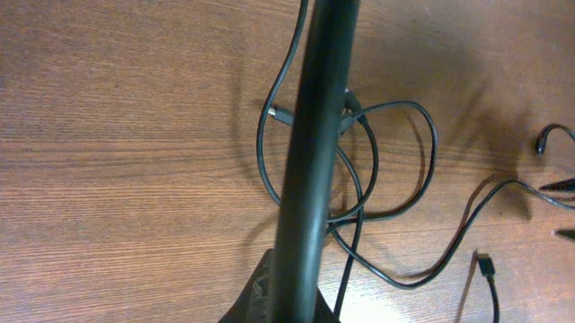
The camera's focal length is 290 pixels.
Query: What's the depth of point x=354, y=240 in this frame? No need to be exact. Tell me briefly.
Result: 12 inches or so.
Query: Find the distance between point x=227, y=114 and the camera. No need to be exact. Tell me briefly.
Result: Roughly 11 inches from the viewpoint.
Query: In terms of distance from the camera, by what margin does point x=464, y=286 exceed point x=194, y=270? No need to be exact. Tell me briefly.
Result: 4 inches more distance.
Query: Give me the depth of point x=535, y=239. No need to be exact. Tell me briefly.
Result: Approximately 16 inches.
Query: Work out which of point x=123, y=222 and point x=489, y=301 is closer to the camera. Answer in a sentence.
Result: That's point x=123, y=222.
Query: Between point x=489, y=301 and point x=227, y=114, what's the distance? No need to be exact. Tell me briefly.
Result: Just about 15 inches.
Query: Let me check the distance from point x=194, y=270 to point x=354, y=240. No need to be exact. Tell me briefly.
Result: Somewhere around 6 inches.
Query: Quick check: how far is point x=464, y=286 from point x=535, y=239? No need to be exact. Answer in a sentence.
Result: It's about 6 inches.
